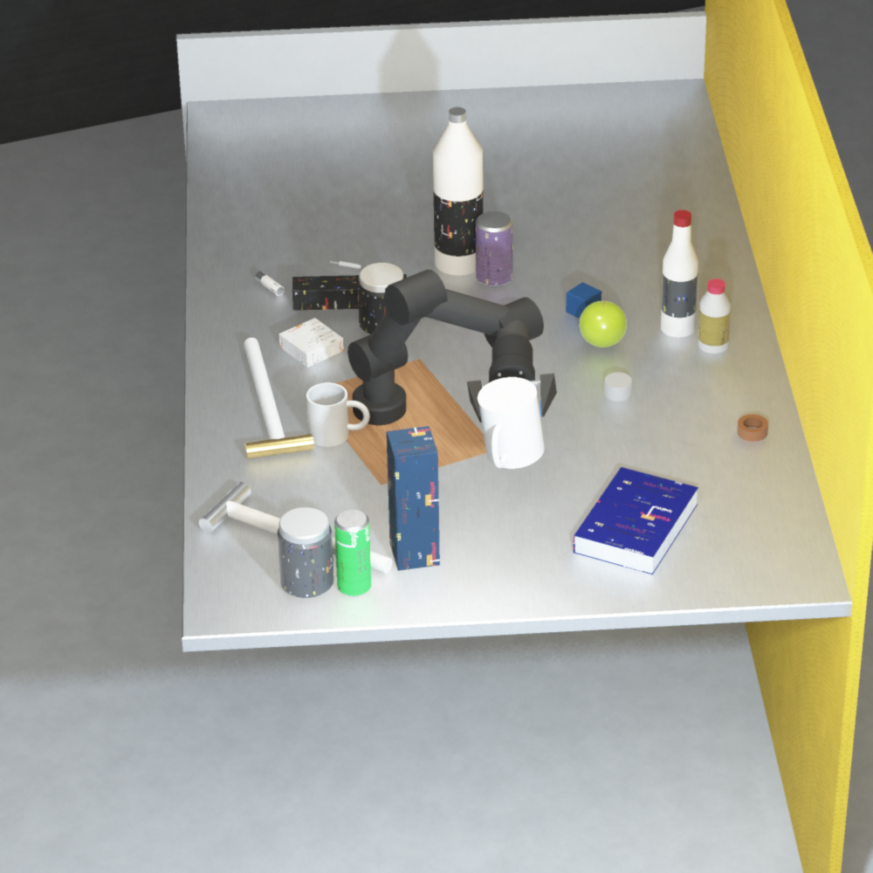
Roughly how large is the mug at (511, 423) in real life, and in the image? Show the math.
Real span ≈ 13.9 cm
Opposite edges: (504, 378), (518, 467)
Apparent span = √((518 - 504)² + (467 - 378)²) = 90 px
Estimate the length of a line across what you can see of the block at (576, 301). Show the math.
Real span ≈ 6.3 cm
Opposite edges: (566, 310), (594, 288)
Apparent span = √((594 - 566)² + (310 - 288)²) = 36 px
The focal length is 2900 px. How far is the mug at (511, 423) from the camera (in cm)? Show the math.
Depth = focal length · real span / apparent span = 2900 · 13.9 / 90 = 447.9 cm
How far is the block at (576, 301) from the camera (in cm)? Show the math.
Depth = focal length · real span / apparent span = 2900 · 6.3 / 36 = 507.5 cm
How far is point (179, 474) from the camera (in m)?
5.964
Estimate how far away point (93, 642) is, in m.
5.539
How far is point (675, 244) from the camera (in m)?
4.924
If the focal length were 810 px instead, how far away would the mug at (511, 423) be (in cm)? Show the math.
Depth = focal length · real span / apparent span = 810 · 13.9 / 90 = 125.1 cm
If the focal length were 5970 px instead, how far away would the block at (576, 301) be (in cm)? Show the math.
Depth = focal length · real span / apparent span = 5970 · 6.3 / 36 = 1044.8 cm
